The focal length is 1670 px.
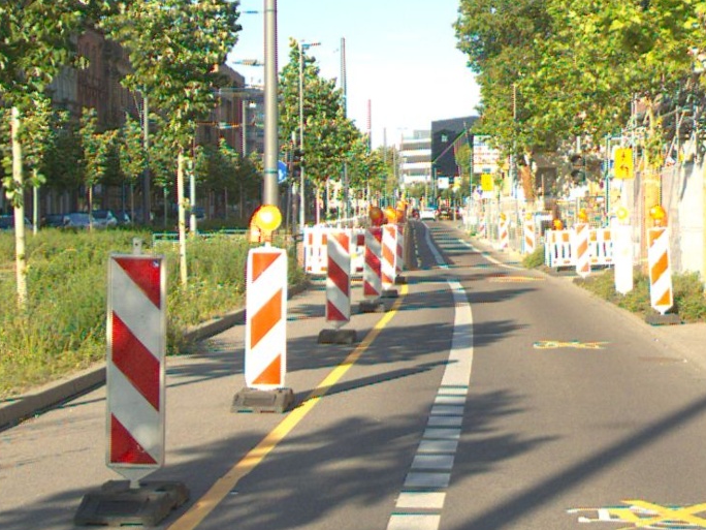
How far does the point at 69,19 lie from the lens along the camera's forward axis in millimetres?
17816

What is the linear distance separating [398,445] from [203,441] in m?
1.30

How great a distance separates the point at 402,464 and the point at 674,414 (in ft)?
11.2

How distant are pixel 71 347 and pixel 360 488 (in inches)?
330

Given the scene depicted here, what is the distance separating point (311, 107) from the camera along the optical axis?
51595mm

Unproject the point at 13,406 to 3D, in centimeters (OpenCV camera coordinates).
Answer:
(-241, 96, 1238)

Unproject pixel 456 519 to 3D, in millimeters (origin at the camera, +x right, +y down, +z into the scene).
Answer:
(511, 1191, 8243)

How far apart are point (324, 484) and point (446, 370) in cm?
665

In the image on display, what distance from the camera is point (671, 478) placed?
30.8 feet

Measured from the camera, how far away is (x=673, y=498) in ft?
29.0

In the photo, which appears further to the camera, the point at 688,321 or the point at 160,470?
the point at 688,321

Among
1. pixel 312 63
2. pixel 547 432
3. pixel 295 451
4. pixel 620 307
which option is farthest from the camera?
pixel 312 63

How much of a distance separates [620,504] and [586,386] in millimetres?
5941

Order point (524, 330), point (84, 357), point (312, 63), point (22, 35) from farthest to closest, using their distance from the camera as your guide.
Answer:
point (312, 63) > point (524, 330) > point (22, 35) > point (84, 357)

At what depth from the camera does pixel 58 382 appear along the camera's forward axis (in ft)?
44.7

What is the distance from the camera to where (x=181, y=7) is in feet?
91.9

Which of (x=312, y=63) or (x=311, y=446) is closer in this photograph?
(x=311, y=446)

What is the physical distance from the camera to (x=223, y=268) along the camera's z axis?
92.6 ft

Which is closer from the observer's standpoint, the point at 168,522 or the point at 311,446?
the point at 168,522

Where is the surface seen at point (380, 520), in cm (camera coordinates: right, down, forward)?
(14, 118, 815)

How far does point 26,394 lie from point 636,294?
15017 millimetres

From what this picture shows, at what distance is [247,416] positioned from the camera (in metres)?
12.5

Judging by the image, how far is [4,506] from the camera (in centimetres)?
881
